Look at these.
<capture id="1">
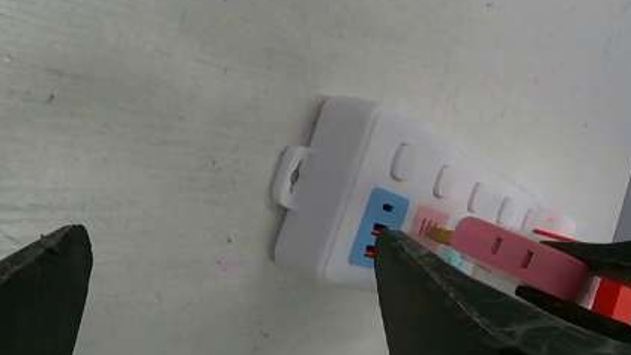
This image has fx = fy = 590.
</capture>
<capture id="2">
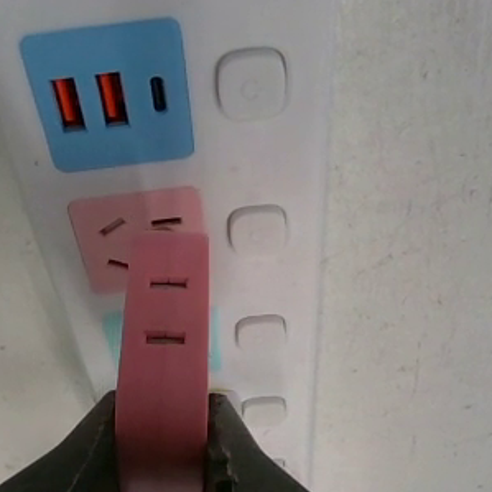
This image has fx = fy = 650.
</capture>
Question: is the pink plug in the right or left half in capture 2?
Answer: left

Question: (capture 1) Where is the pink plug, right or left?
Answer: right

